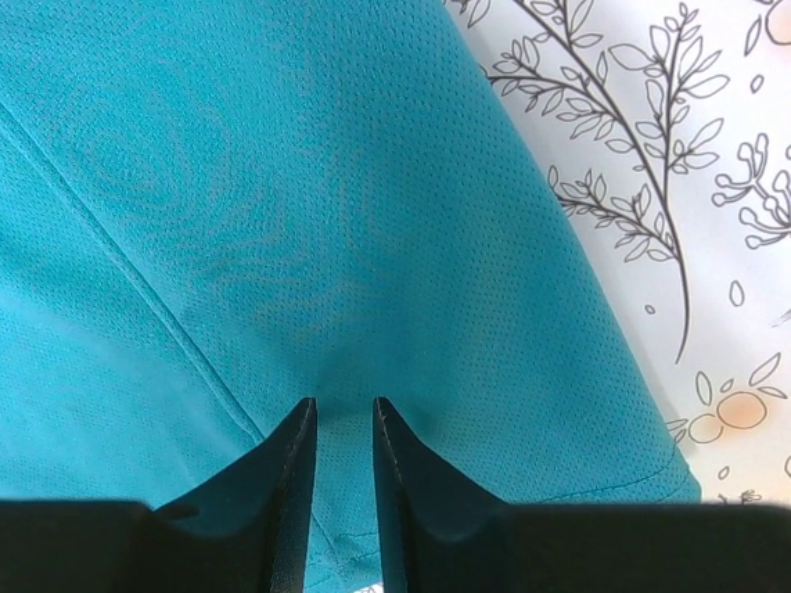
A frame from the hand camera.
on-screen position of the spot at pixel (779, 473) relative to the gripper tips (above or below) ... below
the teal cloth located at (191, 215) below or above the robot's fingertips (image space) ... above
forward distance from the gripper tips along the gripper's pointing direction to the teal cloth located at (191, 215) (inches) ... 1.2
